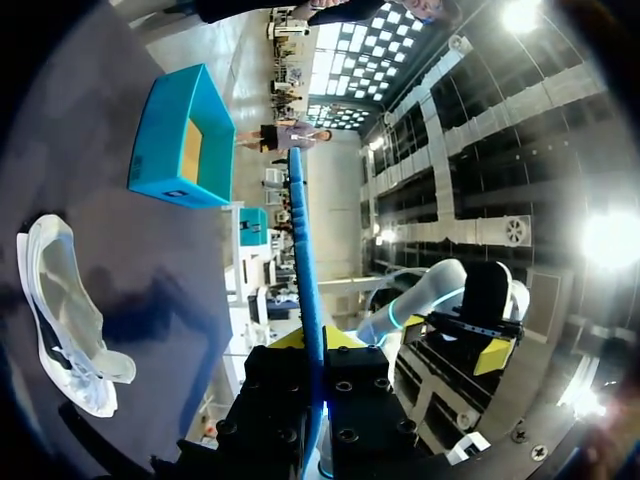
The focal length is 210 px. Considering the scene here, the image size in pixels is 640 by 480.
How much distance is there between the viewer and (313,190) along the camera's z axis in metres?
8.013

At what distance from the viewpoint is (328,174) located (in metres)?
8.082

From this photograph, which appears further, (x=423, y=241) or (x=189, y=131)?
(x=423, y=241)

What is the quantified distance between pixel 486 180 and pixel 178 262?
5.821 metres

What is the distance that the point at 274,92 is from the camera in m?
6.321

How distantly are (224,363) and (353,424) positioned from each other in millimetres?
3134

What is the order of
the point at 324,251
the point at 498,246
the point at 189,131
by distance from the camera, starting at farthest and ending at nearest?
the point at 324,251
the point at 498,246
the point at 189,131

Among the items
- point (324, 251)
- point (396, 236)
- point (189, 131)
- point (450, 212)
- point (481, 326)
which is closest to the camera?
point (481, 326)

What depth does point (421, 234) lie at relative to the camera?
613.5 cm

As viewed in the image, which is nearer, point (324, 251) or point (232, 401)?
point (232, 401)

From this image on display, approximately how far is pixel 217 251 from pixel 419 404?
7.742 meters

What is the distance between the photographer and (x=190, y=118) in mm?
508

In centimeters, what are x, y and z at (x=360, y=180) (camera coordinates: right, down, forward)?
(173.1, -264.1, 828.2)

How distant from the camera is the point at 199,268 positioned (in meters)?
0.676

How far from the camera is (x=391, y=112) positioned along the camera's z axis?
705.1 centimetres

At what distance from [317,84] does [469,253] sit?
26.069ft

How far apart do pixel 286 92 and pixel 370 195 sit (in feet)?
17.468

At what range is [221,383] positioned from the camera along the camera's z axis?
2.163 meters

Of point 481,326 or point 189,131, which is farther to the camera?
point 189,131

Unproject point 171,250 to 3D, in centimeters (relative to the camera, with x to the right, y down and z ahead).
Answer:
(-40.8, 1.5, 48.6)

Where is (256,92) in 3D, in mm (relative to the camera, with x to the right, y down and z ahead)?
(-1699, -4194, 4530)

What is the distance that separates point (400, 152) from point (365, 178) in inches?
74.36

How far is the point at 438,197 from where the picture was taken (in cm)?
536.6
